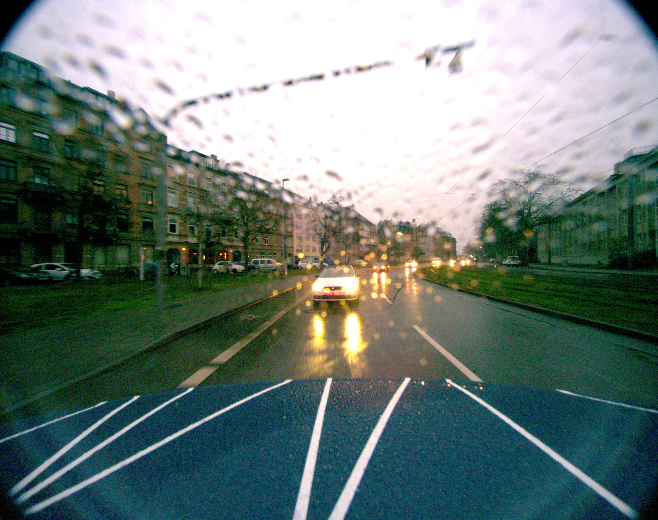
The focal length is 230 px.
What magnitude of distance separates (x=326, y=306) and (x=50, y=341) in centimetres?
695

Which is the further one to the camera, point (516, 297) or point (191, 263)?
point (191, 263)

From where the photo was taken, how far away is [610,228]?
33.7 metres

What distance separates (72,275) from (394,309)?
1908cm

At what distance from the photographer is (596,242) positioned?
121 ft

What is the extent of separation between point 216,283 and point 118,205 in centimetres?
2175

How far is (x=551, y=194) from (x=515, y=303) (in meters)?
44.1

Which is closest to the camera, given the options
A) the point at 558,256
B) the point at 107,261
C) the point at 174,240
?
the point at 107,261

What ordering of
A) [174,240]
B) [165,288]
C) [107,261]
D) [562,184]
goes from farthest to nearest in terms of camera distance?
[562,184]
[174,240]
[107,261]
[165,288]

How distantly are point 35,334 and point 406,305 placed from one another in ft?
33.1

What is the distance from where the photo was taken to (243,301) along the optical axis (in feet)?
32.8

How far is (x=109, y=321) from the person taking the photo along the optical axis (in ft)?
21.0

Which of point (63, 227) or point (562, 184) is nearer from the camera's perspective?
point (63, 227)

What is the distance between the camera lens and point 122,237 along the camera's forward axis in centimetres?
2715

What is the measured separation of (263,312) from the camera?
8195mm

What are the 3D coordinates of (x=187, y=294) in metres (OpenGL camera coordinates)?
(-7.05, -1.59, -11.40)

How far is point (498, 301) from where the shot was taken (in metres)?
8.17

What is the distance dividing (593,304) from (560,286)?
20.5 ft

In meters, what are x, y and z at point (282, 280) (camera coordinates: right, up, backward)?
(-3.78, -1.46, -18.39)

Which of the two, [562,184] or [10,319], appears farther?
[562,184]

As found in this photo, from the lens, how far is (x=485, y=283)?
1439cm

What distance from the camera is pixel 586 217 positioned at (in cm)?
4105

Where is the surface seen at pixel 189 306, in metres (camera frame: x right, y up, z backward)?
(-5.27, -1.64, -8.67)
